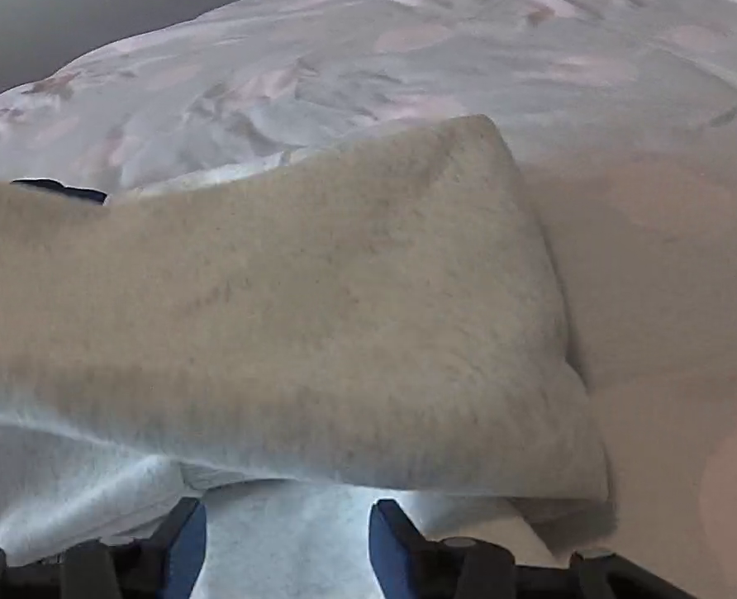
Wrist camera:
State how much farther from the camera the surface at [90, 4] is than the surface at [439, 12].
From the camera, the surface at [90, 4] is more distant than the surface at [439, 12] by 84.8 centimeters.

What distance separates the surface at [432, 116] from the surface at [480, 382]?
distance from the surface at [432, 116] to the surface at [480, 382] is roughly 28.3 centimeters

Check whether the distance from the camera to the surface at [432, 116] exceeds 20 centimeters.
yes

Tell me the distance from the viewpoint to the surface at [480, 382].
Measured from the camera, the surface at [480, 382] is 16.4 centimeters away.

Tell me how far into the scene the surface at [605, 525] sits, measured from the camera.
Along the camera's viewing axis, the surface at [605, 525] is 17.8 centimeters out.

